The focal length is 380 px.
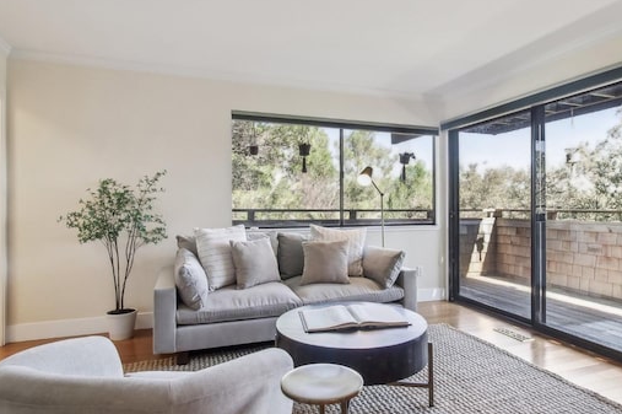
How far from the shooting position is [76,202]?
11.6ft

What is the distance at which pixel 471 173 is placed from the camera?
4.33 meters

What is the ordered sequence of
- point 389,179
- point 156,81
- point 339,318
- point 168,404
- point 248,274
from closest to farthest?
point 168,404 → point 339,318 → point 248,274 → point 156,81 → point 389,179

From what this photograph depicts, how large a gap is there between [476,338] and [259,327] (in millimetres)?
1841

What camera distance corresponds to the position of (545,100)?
3.30m

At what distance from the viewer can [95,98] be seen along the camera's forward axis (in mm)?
3598

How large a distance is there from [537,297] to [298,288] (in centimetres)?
220

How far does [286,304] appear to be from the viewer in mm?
2992

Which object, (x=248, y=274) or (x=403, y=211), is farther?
(x=403, y=211)

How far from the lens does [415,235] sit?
14.8 feet

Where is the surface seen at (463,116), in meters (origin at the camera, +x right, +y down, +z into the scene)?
(1.74, -1.03, 4.30)

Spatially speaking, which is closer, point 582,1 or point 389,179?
point 582,1

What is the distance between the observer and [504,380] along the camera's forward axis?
2.43 metres

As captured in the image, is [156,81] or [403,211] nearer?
[156,81]

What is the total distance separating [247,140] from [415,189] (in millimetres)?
2085

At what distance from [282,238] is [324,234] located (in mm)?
400

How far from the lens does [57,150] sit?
350cm

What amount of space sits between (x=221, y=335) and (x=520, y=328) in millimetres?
2724

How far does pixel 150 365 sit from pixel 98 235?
1.19m

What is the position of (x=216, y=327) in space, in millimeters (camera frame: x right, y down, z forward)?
(-692, 890, 2848)

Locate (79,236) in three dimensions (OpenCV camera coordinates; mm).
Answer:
(-1978, 256, 3379)

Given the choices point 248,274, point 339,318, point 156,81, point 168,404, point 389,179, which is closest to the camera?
point 168,404

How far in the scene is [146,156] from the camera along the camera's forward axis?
371 centimetres
